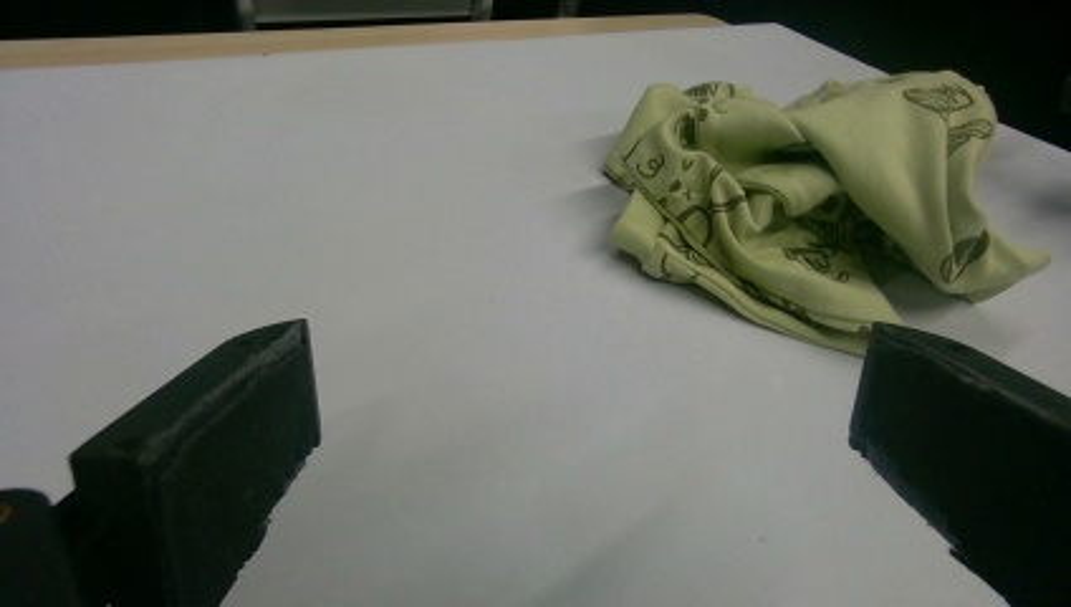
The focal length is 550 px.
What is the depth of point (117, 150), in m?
0.250
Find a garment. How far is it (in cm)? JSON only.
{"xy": [812, 206], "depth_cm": 23.9}
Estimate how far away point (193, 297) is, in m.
0.197
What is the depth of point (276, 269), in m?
0.215
